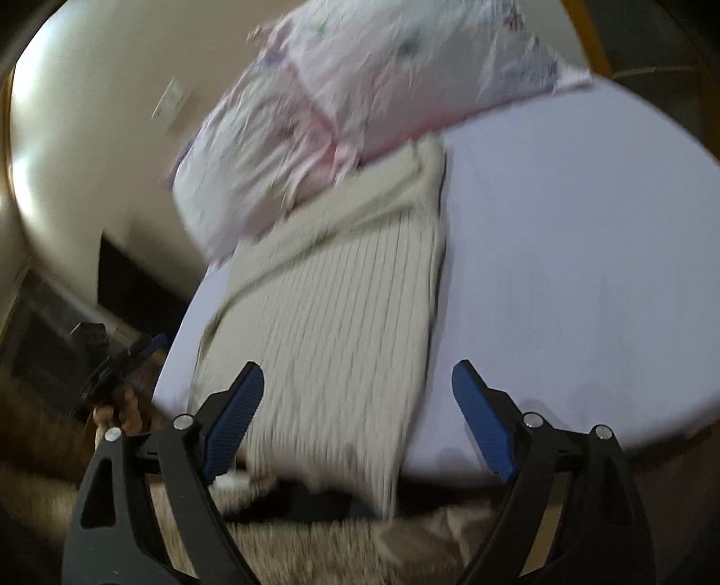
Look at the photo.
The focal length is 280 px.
- I'd like the distance from the camera to pixel <355, 217>.
1. 27.8 inches 2. 13.8 inches
- 2.
- Please tell me the depth of pixel <281, 318> as seen from the camera.
1. 12.8 inches 2. 45.1 inches 3. 6.8 inches 4. 24.0 inches
- 1.
- depth from camera for pixel <190, 290>
1. 31.8 inches 2. 49.9 inches
- 2.
